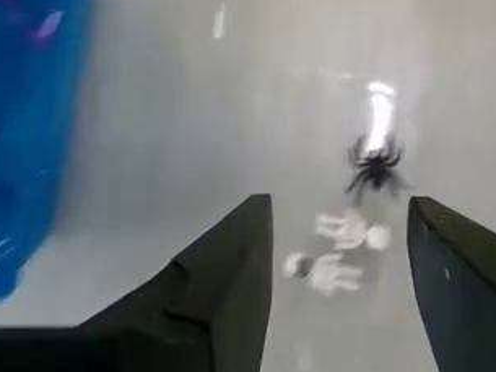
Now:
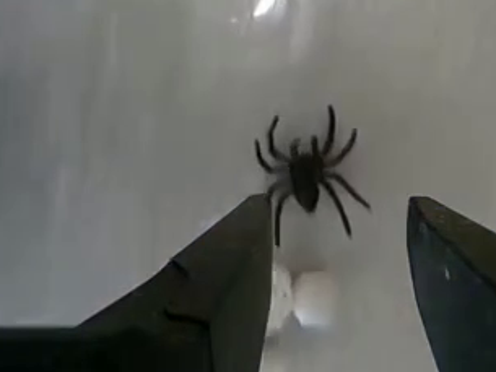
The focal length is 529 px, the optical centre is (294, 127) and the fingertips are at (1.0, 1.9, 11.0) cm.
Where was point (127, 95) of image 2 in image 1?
[273, 134]
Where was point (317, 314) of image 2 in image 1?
[381, 243]
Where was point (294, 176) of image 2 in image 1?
[369, 169]
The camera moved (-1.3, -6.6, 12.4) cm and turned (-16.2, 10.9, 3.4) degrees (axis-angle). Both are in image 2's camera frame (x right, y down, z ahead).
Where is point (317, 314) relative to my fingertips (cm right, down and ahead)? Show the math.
Match in image 1: (381, 243)
Lens distortion: small
Without the rotation = (381, 243) rotated by (16.2, -10.9, -3.4) degrees = (280, 88)
Parallax in y = 88 - 314 = -226 px
Pixels from centre = 88 - 127 = -39 px
Depth = (focal length * move down - pixels from centre * move ahead) / parallax = (529 * (-6.6) - (-39) * 12.4) / (-226) = (-3491.4 - (-483.6)) / (-226) = -3007.8 / (-226) = 13.3 cm
Right of the camera = (x - centre x) * depth / focal length = (317 - 294) * 13.3 / 529 = 0.6 cm
Down from the camera = (y - centre y) * depth / focal length = (314 - 127) * 13.3 / 529 = 4.7 cm
Offset = (right, down, depth) - fingertips = (0.6, 4.7, 13.3) - (1.0, 1.9, 11.0) = (-0.4, 2.8, 2.3) cm
If I closed now, would that point be between the fingertips? no
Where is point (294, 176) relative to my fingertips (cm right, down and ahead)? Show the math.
Match in image 1: (369, 169)
Lens distortion: small
Without the rotation = (369, 169) rotated by (16.2, -10.9, -3.4) degrees = (266, 16)
Parallax in y = 16 - 176 = -160 px
Pixels from centre = 16 - 127 = -111 px
Depth = (focal length * move down - pixels from centre * move ahead) / parallax = (529 * (-6.6) - (-111) * 12.4) / (-160) = (-3491.4 - (-1376.4)) / (-160) = -2115 / (-160) = 13.2 cm
Right of the camera = (x - centre x) * depth / focal length = (294 - 294) * 13.2 / 529 = 0.0 cm
Down from the camera = (y - centre y) * depth / focal length = (176 - 127) * 13.2 / 529 = 1.2 cm
Offset = (right, down, depth) - fingertips = (0.0, 1.2, 13.2) - (1.0, 1.9, 11.0) = (-1.0, -0.7, 2.2) cm
If I closed now, would that point be between the fingertips? no
